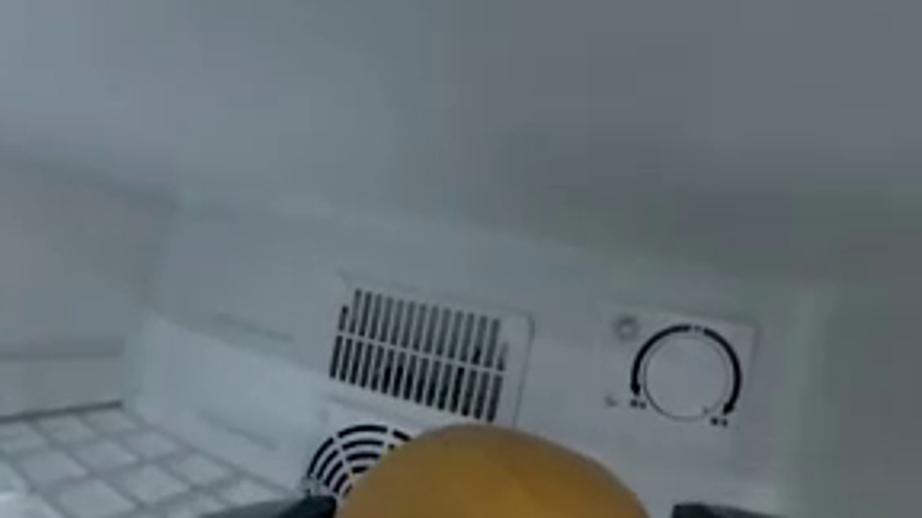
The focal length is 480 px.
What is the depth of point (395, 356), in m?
0.22
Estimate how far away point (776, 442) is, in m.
0.17
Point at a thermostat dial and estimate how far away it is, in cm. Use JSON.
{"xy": [683, 372], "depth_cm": 19.0}
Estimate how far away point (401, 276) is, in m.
0.23
